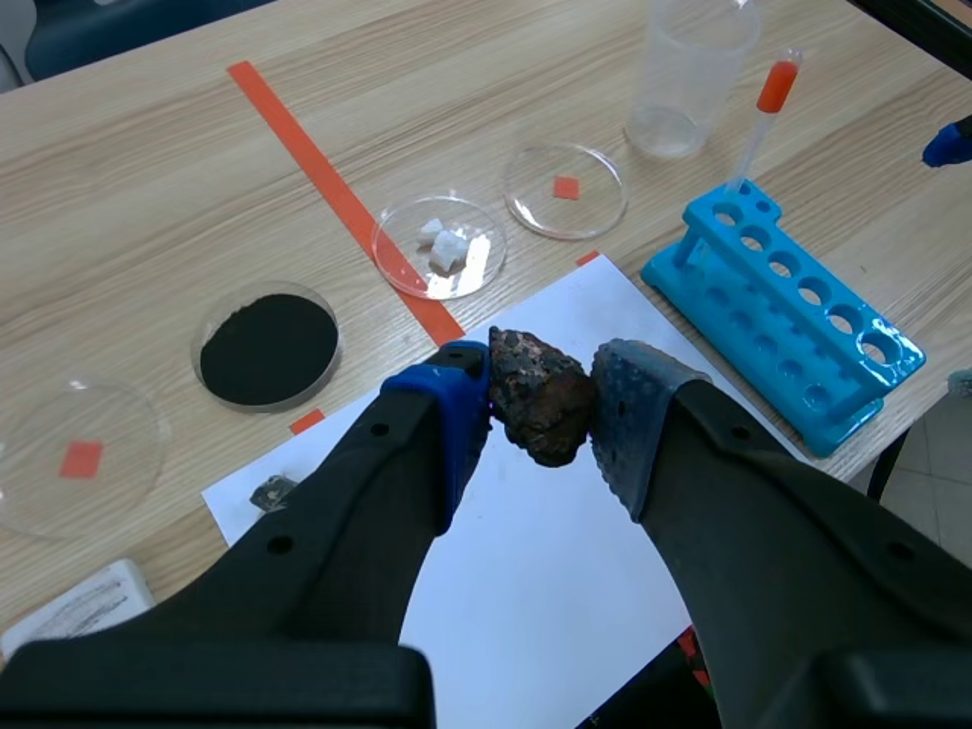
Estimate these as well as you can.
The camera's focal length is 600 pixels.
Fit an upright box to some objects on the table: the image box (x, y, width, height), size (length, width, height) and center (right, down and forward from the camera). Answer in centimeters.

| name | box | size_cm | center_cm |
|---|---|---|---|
| blue test tube rack | [641, 181, 284, 276] | [15.9, 9.3, 7.8] | [19.0, -4.0, 36.2] |

